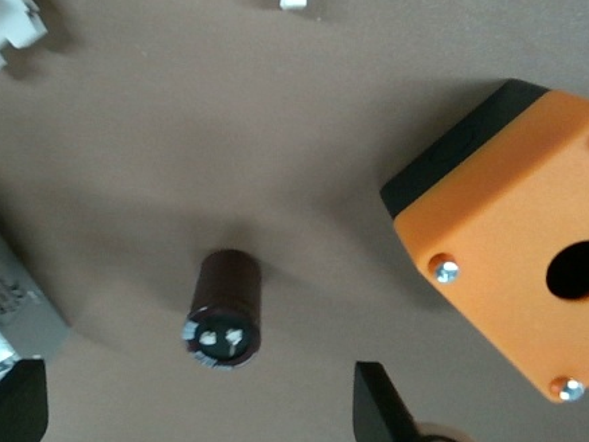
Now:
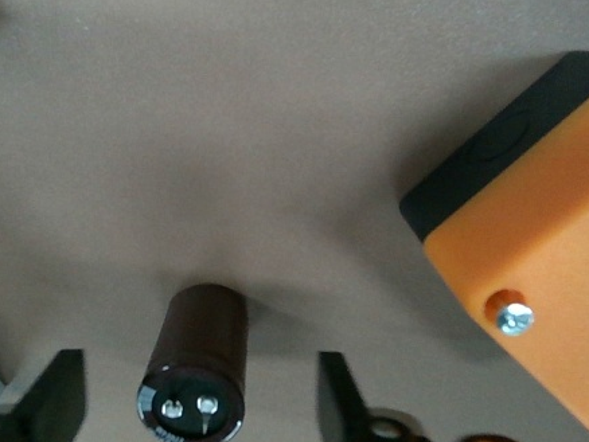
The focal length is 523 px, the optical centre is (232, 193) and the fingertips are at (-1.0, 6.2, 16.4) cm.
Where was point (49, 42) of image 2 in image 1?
[115, 63]
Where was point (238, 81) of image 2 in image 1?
[259, 95]
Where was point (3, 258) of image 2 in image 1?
[71, 228]
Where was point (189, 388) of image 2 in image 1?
[221, 323]
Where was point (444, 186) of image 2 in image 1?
[412, 178]
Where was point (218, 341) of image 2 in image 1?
[241, 291]
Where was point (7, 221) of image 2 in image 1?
[76, 198]
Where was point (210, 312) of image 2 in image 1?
[234, 270]
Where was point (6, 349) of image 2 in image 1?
[70, 299]
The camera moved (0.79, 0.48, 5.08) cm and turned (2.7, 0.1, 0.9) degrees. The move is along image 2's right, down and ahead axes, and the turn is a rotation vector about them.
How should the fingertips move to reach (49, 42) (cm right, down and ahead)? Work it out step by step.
Match in image 1: (115, 63)
Lens distortion: small
Without the rotation = (115, 63) rotated by (-2.7, -0.1, -0.9) degrees = (113, 91)
Disparity in x = 113 − 49 = 64 px
Pixels from centre = 113 − 232 = -119 px
Depth = (focal length × move right − pixels from centre × move ahead) / disparity = (523 × 0.79 − (-119) × 5.08) / 64 = (413.17 − (-604.52)) / 64 = 1017.69 / 64 = 15.9 cm
Right of the camera = (x − centre x) × depth / focal length = (49 − 232) × 15.9 / 523 = -5.6 cm
Down from the camera = (y − centre y) × depth / focal length = (42 − 193) × 15.9 / 523 = -4.6 cm
From the fingertips = (right, down, depth) − fingertips = (-5.6, -4.6, 15.9) − (-1.0, 6.2, 16.4) = (-4.6, -10.8, -0.5) cm
Is that point where the fingertips would close? no
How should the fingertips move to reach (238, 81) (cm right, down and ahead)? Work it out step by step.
Match in image 1: (259, 95)
Lens distortion: small
Without the rotation = (259, 95) rotated by (-2.7, -0.1, -0.9) degrees = (257, 120)
Disparity in y = 120 − 81 = 39 px
Pixels from centre = 120 − 193 = -73 px
Depth = (focal length × move down − pixels from centre × move ahead) / disparity = (523 × 0.48 − (-73) × 5.08) / 39 = (251.04 − (-370.84)) / 39 = 621.88 / 39 = 15.9 cm
Right of the camera = (x − centre x) × depth / focal length = (238 − 232) × 15.9 / 523 = 0.2 cm
Down from the camera = (y − centre y) × depth / focal length = (81 − 193) × 15.9 / 523 = -3.4 cm
From the fingertips = (right, down, depth) − fingertips = (0.2, -3.4, 15.9) − (-1.0, 6.2, 16.4) = (1.2, -9.6, -0.5) cm
Is that point where the fingertips would close? no
